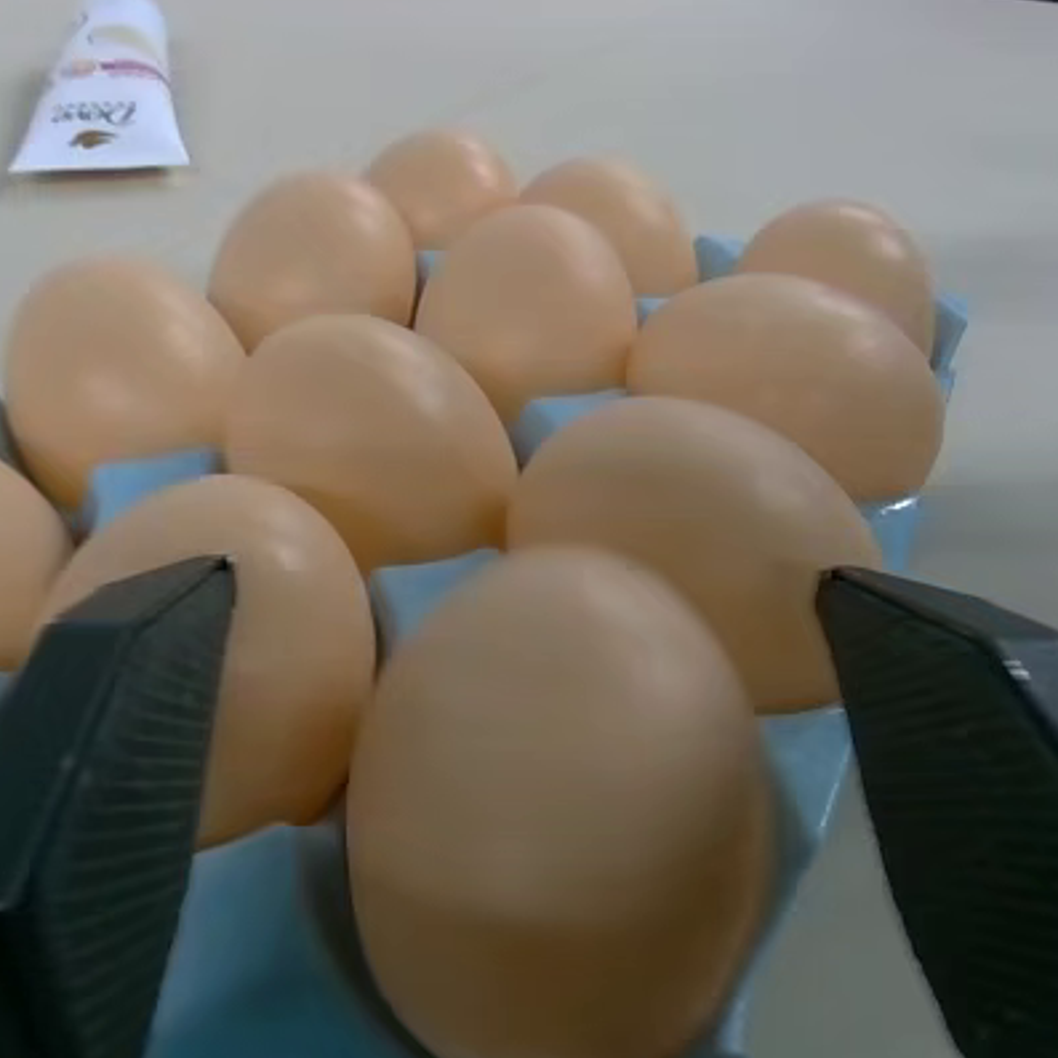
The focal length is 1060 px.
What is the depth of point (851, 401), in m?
0.157
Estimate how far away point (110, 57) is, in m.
0.414
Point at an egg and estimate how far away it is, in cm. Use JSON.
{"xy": [558, 806], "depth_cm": 8.7}
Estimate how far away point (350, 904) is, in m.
0.099
